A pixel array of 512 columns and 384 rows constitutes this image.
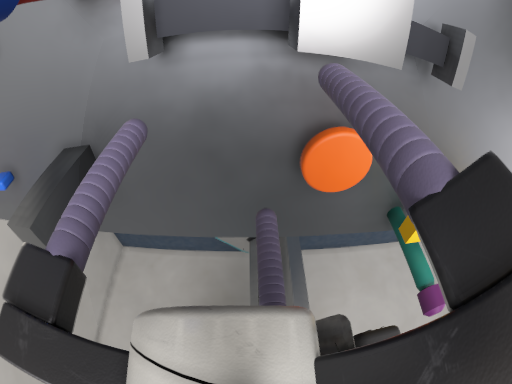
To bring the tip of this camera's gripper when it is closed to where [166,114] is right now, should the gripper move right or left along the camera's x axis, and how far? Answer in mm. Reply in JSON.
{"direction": "left", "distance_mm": 81}

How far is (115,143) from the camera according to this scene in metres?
0.09

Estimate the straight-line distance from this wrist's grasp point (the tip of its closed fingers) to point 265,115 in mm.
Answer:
87

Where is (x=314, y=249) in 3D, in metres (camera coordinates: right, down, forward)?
(0.491, 0.482, 1.808)

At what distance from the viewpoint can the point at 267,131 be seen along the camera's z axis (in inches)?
8.77

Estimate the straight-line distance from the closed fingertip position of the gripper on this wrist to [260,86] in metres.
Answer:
0.09

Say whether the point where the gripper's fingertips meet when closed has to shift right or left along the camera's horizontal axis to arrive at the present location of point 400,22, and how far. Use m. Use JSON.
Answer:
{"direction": "right", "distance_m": 0.094}

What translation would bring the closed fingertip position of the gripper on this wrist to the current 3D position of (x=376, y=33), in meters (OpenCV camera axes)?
(0.078, -0.062, -0.043)

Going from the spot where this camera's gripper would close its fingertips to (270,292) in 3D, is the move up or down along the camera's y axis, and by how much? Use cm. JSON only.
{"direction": "down", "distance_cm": 9.1}

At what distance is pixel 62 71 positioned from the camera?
152 millimetres

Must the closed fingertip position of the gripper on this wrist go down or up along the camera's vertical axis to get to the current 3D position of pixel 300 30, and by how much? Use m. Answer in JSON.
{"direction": "up", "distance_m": 0.057}

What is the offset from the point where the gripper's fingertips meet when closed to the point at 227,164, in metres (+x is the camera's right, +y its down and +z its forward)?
(-0.024, -0.001, 0.113)

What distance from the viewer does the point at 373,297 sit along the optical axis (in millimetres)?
1461

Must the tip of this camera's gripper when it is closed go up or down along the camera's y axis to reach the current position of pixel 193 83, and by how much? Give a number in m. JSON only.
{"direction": "up", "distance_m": 0.069}

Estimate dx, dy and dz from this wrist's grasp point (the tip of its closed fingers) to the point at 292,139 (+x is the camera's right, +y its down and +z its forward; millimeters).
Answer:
(47, -25, 92)

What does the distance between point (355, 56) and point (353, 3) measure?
3.3cm

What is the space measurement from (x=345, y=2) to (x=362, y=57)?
0.04 m

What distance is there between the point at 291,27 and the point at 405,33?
0.07m

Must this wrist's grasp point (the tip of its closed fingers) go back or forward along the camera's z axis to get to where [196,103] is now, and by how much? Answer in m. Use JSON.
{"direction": "forward", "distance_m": 0.061}

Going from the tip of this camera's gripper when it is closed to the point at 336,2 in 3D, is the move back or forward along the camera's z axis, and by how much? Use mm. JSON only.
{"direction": "back", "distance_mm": 53}
